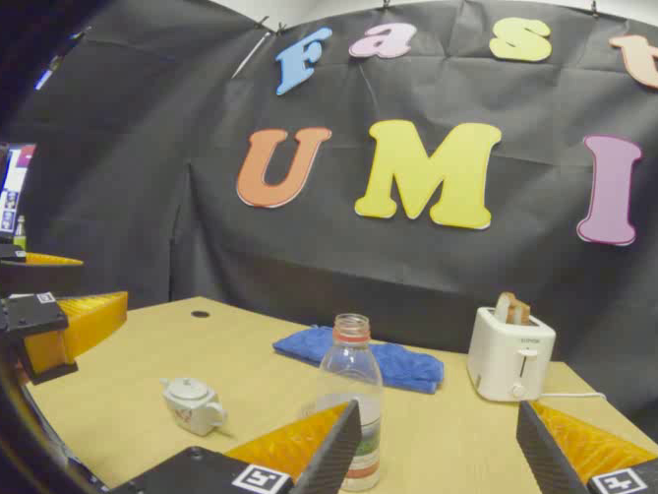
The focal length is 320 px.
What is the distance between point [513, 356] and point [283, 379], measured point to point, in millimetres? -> 413
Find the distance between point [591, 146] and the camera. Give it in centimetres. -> 51.1
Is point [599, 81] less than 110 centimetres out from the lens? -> yes
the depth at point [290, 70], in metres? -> 1.148
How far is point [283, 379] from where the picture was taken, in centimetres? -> 54.0
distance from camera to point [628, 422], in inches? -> 10.3
